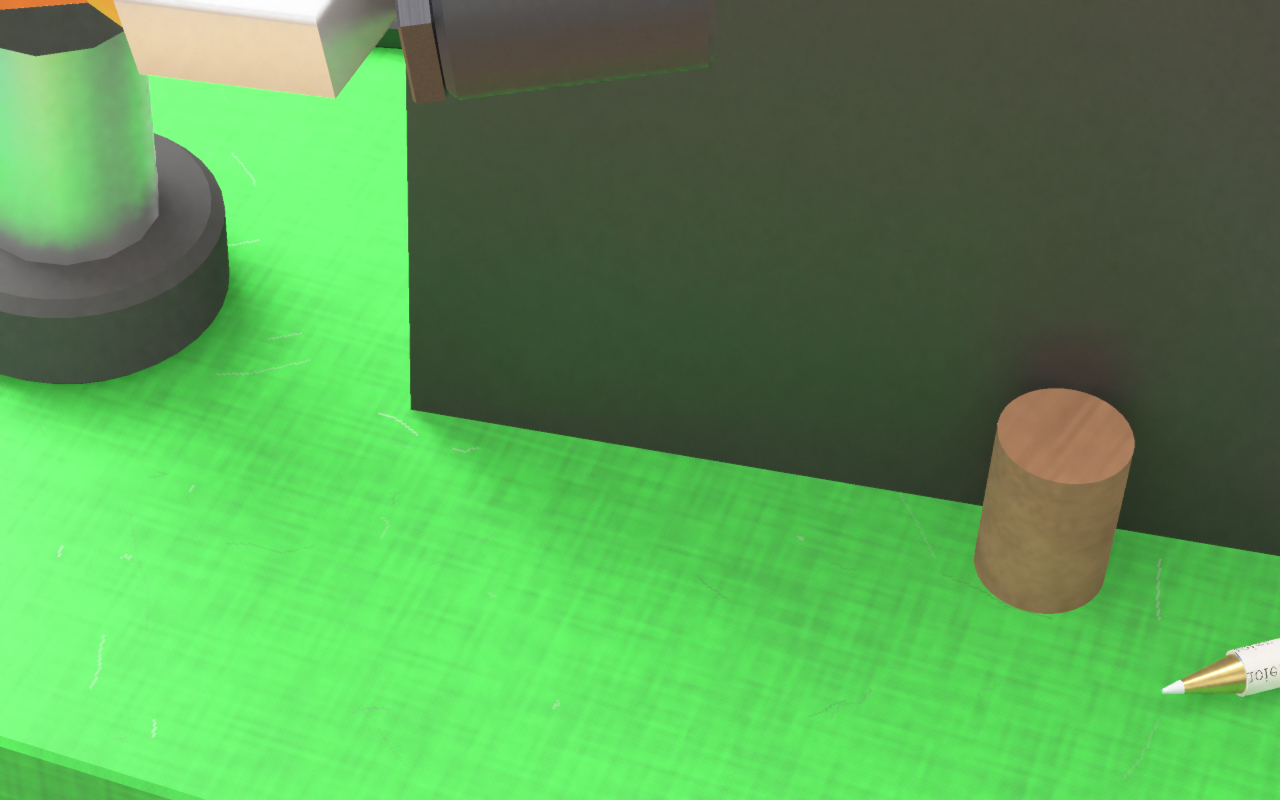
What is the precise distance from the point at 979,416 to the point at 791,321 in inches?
2.48

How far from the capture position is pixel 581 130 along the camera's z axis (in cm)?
80.2

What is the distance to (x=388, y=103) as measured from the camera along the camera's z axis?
1000 mm

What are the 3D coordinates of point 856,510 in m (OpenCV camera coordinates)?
(0.065, 0.033, 0.867)

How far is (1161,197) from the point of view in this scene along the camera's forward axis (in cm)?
77.9

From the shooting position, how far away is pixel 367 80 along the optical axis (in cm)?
100.8

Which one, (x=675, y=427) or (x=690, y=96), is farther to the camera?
(x=675, y=427)

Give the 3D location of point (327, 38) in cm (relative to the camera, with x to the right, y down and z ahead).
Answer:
(-5.1, -5.9, 47.3)

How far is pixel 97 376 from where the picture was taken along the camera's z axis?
2.905ft

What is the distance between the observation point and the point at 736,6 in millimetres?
764

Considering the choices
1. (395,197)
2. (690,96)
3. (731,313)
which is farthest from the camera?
(395,197)

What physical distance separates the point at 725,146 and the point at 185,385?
0.201 meters

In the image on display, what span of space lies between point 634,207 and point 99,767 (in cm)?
21.4

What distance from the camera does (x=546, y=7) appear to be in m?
0.466

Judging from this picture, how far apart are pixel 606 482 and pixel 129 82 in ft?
0.605

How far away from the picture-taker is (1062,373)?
0.828 metres

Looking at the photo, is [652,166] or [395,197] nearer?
[652,166]

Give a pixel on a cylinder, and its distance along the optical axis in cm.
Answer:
(1052, 500), 80.8 cm
